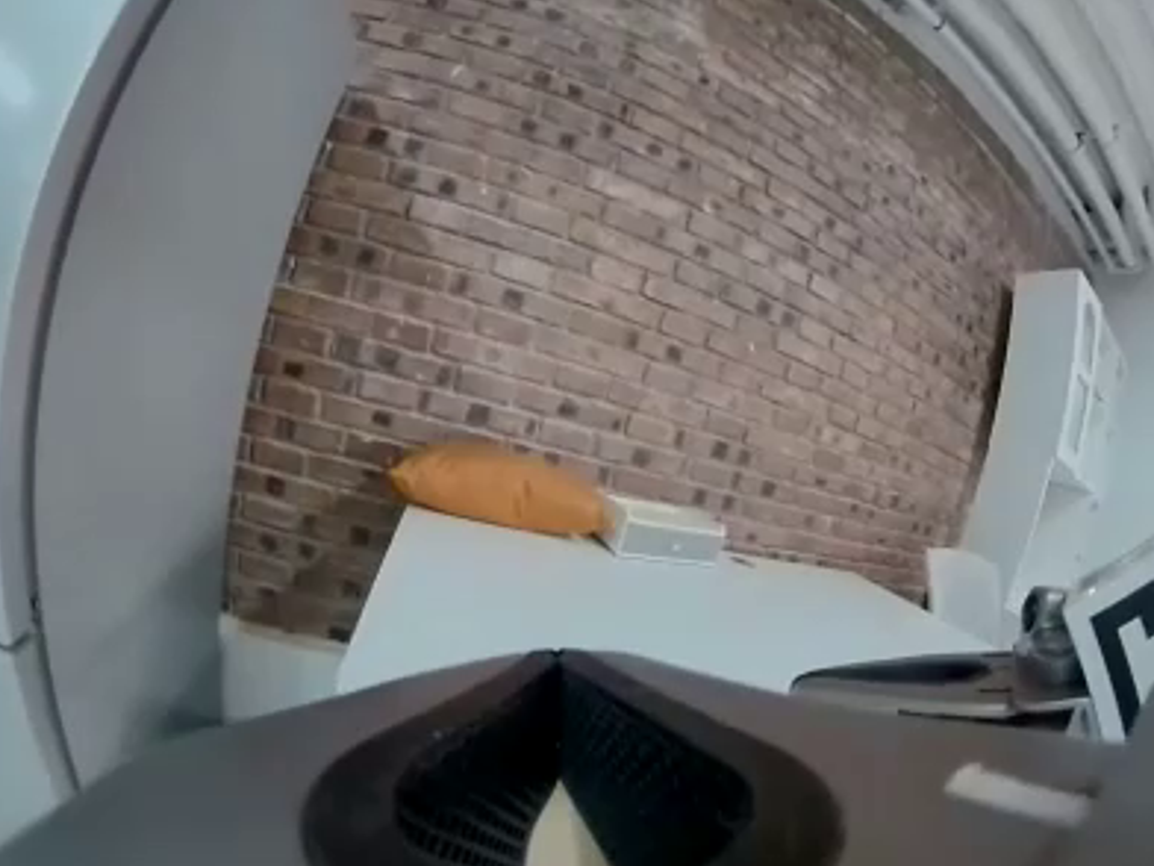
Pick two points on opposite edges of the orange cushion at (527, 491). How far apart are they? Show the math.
Actual size ≈ 34.5 cm
Edges: (401, 462), (602, 509)
Apparent size = √((602 − 401)² + (509 − 462)²) = 206 px
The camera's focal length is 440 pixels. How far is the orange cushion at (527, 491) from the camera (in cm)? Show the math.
Depth = focal length × actual size / apparent size = 440 × 34.5 / 206 = 73.7 cm
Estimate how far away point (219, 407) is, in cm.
59.6
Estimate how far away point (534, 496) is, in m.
0.742
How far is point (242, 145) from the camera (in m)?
0.420
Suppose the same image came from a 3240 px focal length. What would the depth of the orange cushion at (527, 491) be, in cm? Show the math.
Depth = focal length × actual size / apparent size = 3240 × 34.5 / 206 = 542.6 cm
